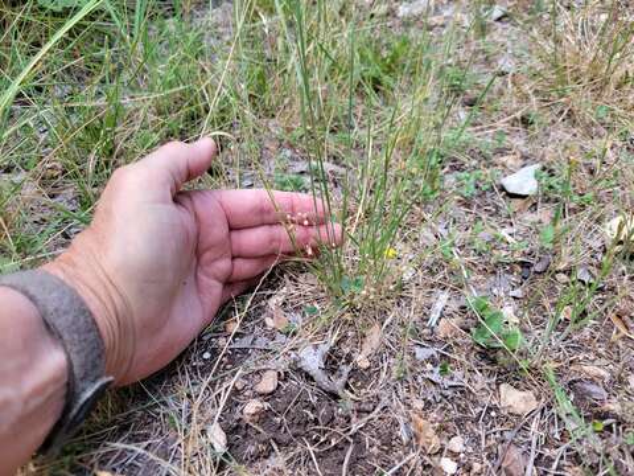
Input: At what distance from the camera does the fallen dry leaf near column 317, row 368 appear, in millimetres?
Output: 696 millimetres or so.
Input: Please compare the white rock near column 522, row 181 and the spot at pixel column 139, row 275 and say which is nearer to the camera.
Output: The spot at pixel column 139, row 275 is in front.
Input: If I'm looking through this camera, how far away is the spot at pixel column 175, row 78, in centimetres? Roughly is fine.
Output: Close to 87 centimetres.
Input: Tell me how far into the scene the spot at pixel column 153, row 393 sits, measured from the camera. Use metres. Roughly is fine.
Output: The spot at pixel column 153, row 393 sits about 0.69 metres away.
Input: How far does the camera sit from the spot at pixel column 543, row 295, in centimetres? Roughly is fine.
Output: It's roughly 73 centimetres from the lens.
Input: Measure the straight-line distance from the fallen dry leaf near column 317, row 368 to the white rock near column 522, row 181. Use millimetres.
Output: Best guess: 263 millimetres.
